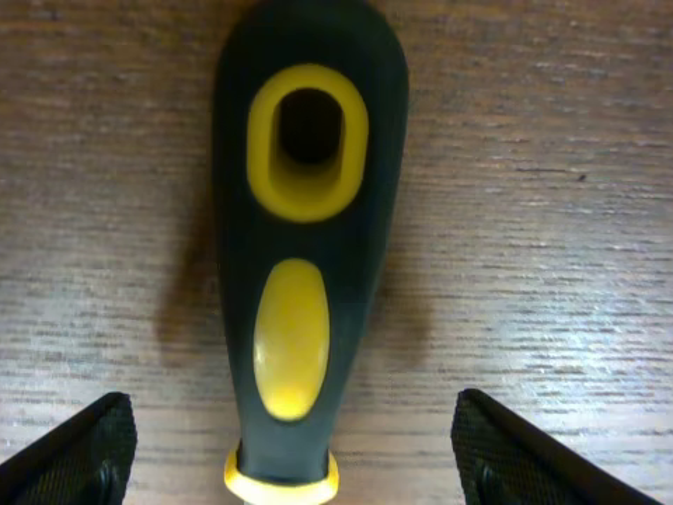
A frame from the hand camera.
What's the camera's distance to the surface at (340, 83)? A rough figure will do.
63mm.
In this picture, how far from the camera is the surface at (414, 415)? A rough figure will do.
112mm.
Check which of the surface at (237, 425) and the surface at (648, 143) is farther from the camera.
The surface at (237, 425).
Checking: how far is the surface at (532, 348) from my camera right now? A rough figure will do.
104mm.
